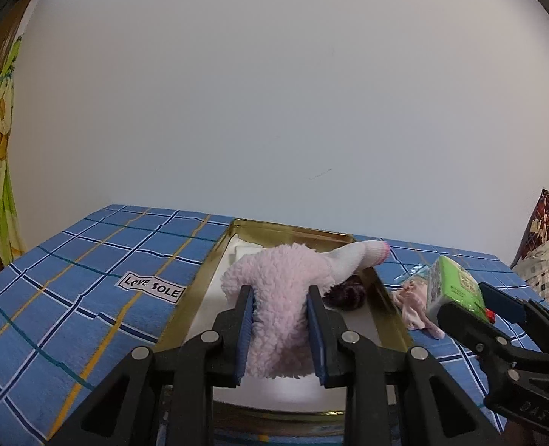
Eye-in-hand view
Prompt: Can you tell how much farther the camera is from the fluffy pink plush sock seen at (279, 305) than from the point at (370, 387)? Tell me briefly.
Response: It's 5.6cm deeper.

Prompt: Compute the depth of the gold tin tray seen at (207, 274) in camera coordinates. Tell me briefly.
Response: Approximately 24.9cm.

Prompt: need distance the point at (98, 136) to the dark purple scrunchie seen at (347, 295)
Tell me briefly.
Response: About 67.0cm apart.

